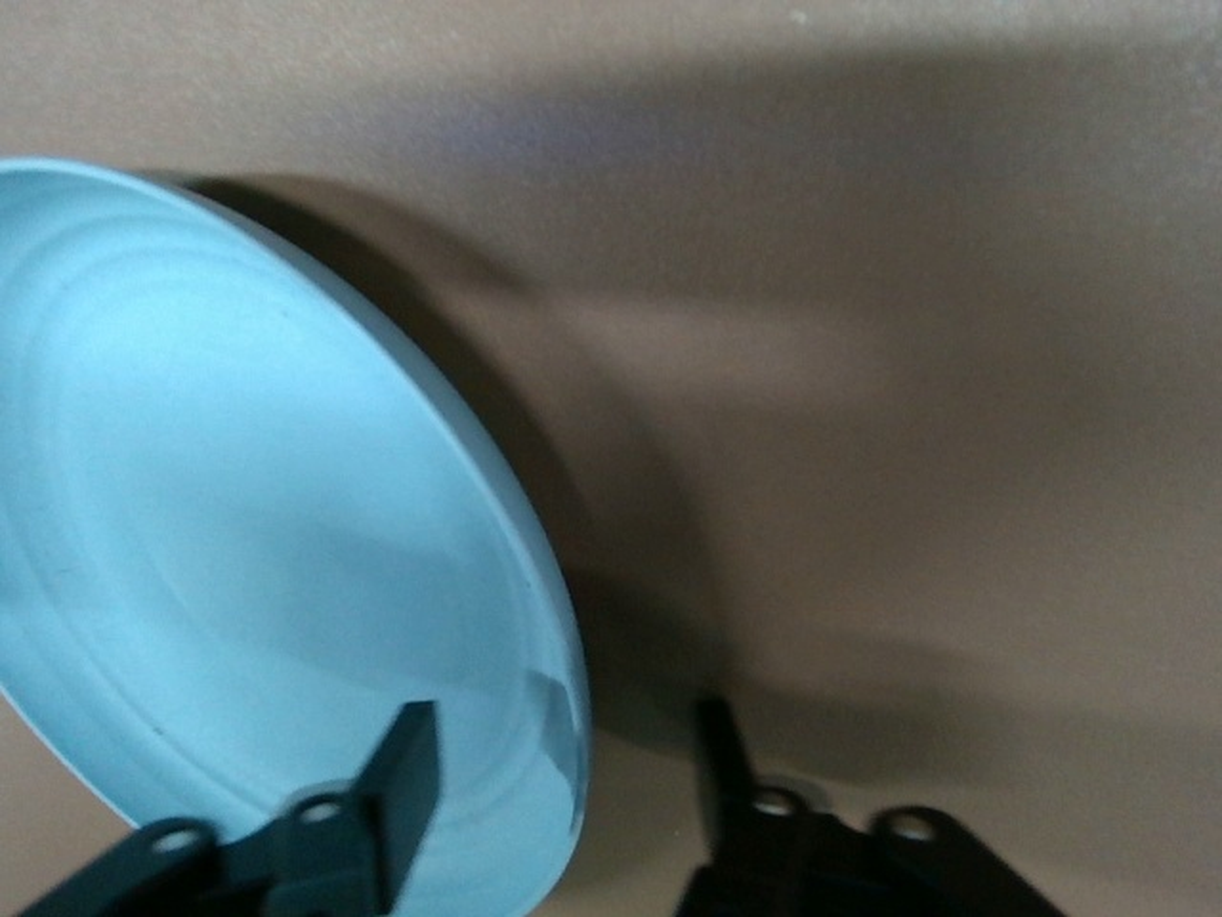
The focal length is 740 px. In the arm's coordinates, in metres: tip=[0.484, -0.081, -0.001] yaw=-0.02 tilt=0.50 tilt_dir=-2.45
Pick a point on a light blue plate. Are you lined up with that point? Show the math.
Light blue plate: pixel (270, 539)
Spot straight below the gripper: (570, 724)
Gap right in the image ≈ -0.086 m
Gap up in the image ≈ 0.026 m
Image right, in the arm's axes = (cos(yaw), sin(yaw)) = (cos(-0.02), sin(-0.02)) = (1.000, -0.020)
Image up, in the arm's axes = (-sin(yaw), cos(yaw)) = (0.020, 1.000)
Move = gap right * image right + gap up * image up = -0.086 * (1.000, -0.020) + 0.026 * (0.020, 1.000) = (-0.085, 0.028) m
Target = tip + move = (0.484, -0.081) + (-0.085, 0.028) = (0.399, -0.053) m
Distance to move = sqrt((-0.085)^2 + 0.028^2) = 0.089 m
Lined up (within 0.02 m)? 0.089 >= 0.02, so no
